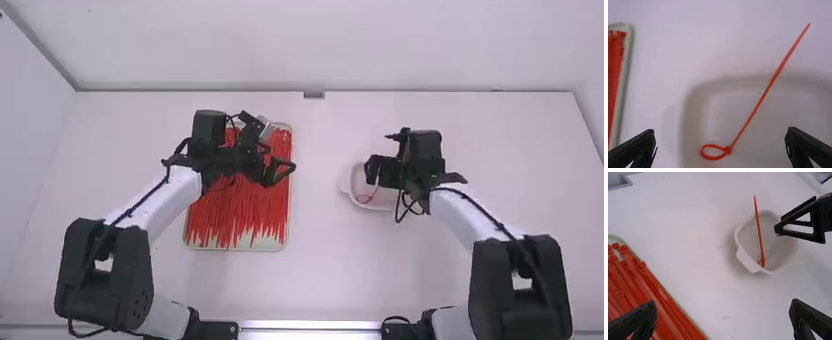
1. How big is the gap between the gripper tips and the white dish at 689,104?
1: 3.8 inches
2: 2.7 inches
1
